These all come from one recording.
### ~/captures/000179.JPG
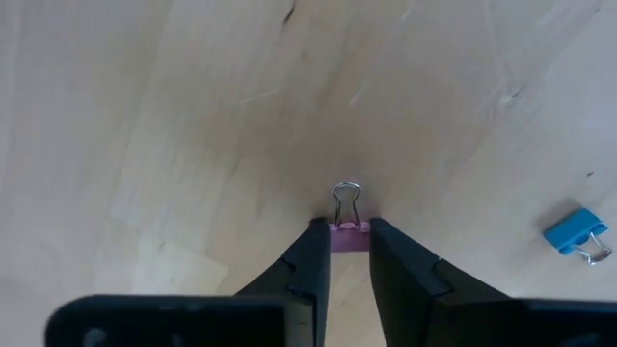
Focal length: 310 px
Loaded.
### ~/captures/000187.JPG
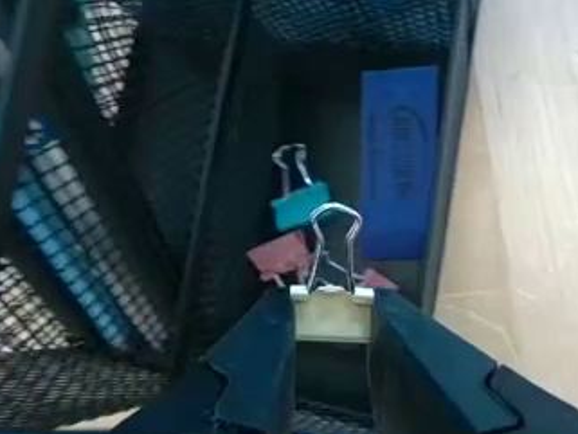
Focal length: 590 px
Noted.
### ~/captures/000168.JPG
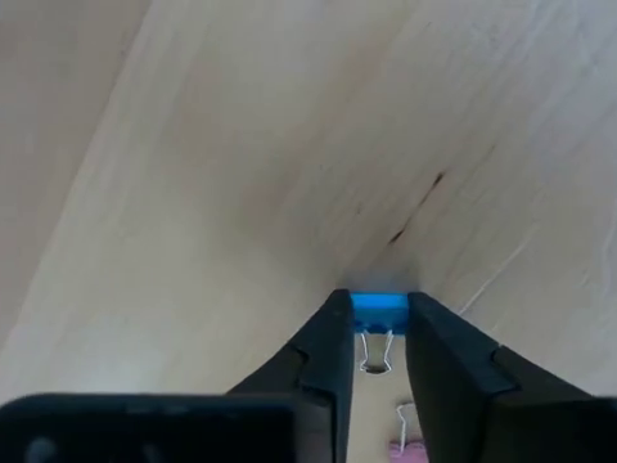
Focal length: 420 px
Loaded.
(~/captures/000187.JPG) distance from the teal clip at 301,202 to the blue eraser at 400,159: 0.030 m
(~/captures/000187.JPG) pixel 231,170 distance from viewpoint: 0.161 m
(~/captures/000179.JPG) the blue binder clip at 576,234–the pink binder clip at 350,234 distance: 0.068 m
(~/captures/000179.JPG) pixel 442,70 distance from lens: 0.073 m
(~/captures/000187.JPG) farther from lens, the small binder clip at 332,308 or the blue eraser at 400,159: the blue eraser
